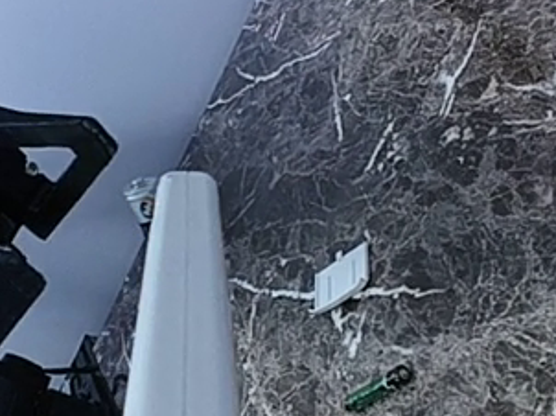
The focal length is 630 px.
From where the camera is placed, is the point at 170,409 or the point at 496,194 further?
the point at 496,194

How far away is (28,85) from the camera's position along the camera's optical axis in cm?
75.4

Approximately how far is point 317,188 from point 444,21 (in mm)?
156

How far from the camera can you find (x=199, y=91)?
84.4 centimetres

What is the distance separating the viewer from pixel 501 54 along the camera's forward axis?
35.5 cm

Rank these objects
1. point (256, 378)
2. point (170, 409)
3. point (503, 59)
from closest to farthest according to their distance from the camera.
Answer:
point (170, 409) < point (503, 59) < point (256, 378)

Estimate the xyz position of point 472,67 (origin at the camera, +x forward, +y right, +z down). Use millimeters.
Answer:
(376, 123, -86)

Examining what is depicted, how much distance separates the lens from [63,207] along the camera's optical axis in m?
0.226

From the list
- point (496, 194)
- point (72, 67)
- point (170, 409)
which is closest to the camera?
point (170, 409)

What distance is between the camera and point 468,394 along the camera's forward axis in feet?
0.910

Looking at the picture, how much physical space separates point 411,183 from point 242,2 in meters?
0.564

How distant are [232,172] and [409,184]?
0.285 meters

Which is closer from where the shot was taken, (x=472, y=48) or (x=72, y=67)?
(x=472, y=48)

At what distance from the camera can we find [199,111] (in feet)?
2.778

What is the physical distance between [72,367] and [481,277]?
0.598 m

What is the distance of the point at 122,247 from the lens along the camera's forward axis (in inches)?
32.51

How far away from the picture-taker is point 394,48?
46.2 centimetres

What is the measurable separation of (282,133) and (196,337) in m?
0.488

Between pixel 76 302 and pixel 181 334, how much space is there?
2.512 ft

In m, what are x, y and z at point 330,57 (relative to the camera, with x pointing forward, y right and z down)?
(0.551, 0.048, -0.132)

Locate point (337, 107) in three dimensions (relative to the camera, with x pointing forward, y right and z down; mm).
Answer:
(505, 49, -80)

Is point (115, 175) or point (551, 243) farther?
point (115, 175)

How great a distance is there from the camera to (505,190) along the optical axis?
314 mm
